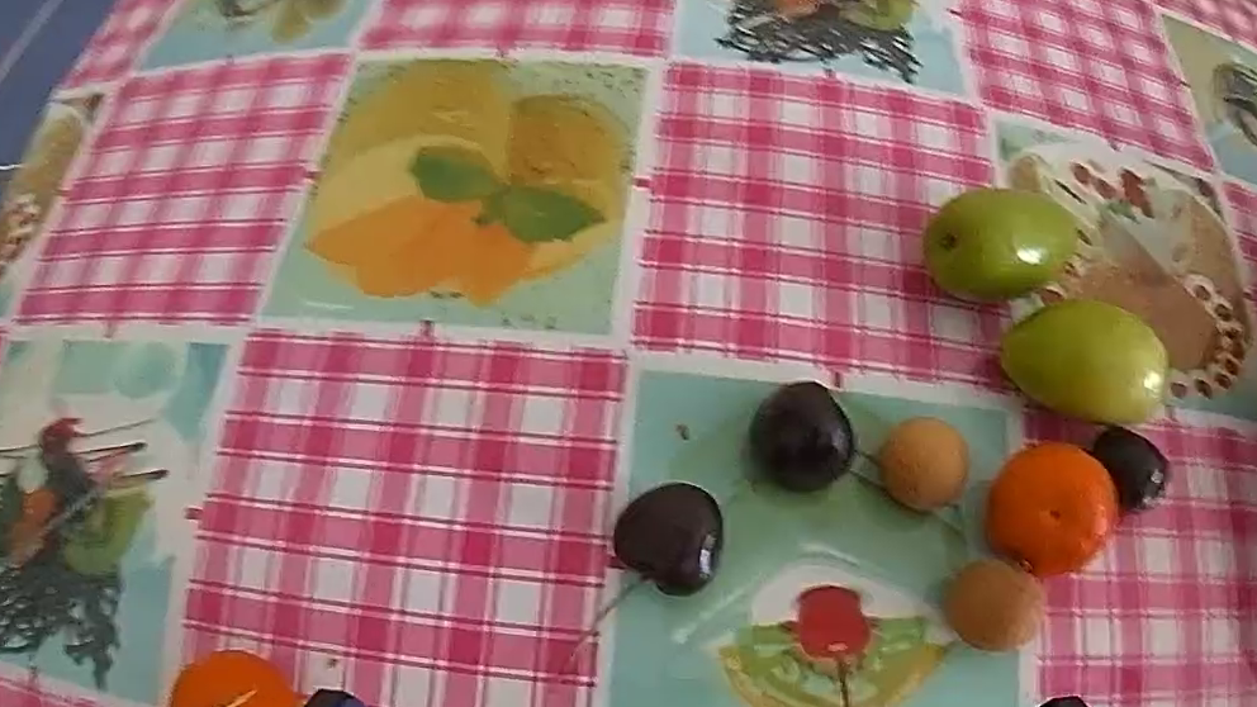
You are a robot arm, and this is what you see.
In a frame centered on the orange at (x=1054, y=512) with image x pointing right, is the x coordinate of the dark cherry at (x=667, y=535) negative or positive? negative
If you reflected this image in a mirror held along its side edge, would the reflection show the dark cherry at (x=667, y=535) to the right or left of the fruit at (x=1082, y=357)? right
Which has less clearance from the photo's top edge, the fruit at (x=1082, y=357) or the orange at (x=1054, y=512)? the fruit
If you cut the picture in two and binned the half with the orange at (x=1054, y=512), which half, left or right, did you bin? right
